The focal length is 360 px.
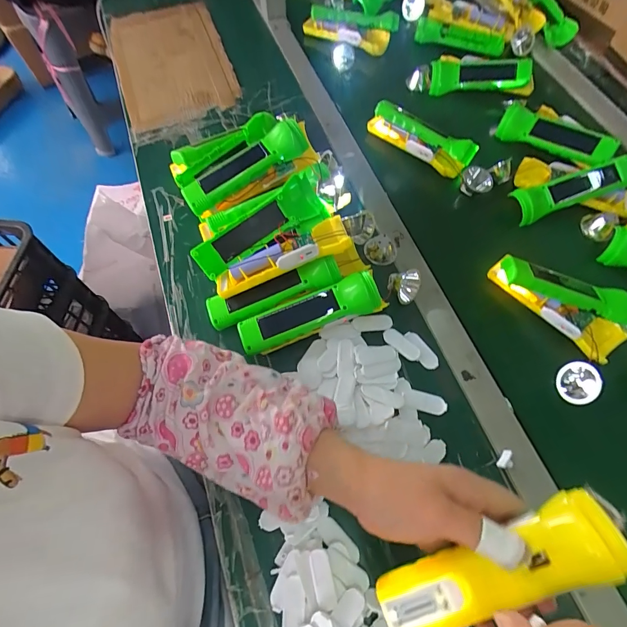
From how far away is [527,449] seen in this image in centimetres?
38.5

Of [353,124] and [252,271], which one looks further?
[353,124]

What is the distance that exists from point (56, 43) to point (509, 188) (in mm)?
1339

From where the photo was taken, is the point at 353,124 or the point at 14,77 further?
the point at 14,77

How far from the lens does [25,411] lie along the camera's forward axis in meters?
0.217

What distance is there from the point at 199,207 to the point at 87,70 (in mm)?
991

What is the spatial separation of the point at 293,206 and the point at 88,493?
1.094ft

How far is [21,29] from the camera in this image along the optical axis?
1.379 m

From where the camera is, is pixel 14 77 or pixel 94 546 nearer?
pixel 94 546

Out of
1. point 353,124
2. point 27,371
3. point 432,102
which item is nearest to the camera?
point 27,371

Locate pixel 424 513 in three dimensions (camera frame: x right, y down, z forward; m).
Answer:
(0.074, 0.133, 0.241)

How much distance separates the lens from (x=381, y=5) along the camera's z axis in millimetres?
700

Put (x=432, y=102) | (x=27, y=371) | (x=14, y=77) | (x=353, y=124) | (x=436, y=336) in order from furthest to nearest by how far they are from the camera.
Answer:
1. (x=14, y=77)
2. (x=353, y=124)
3. (x=432, y=102)
4. (x=436, y=336)
5. (x=27, y=371)

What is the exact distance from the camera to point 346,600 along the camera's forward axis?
32.6 cm

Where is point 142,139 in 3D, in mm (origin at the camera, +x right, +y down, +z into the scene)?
(-285, -289, 603)

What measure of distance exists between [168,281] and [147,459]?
217 millimetres

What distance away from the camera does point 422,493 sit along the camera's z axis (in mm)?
246

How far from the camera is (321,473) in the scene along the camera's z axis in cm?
28.1

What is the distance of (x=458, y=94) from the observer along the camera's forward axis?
62.9 centimetres

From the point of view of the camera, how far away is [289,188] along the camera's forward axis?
0.409 meters

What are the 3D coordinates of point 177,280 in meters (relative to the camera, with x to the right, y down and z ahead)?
(-0.179, -0.043, 0.478)

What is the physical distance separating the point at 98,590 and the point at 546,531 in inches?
11.17

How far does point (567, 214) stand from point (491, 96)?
25.7cm
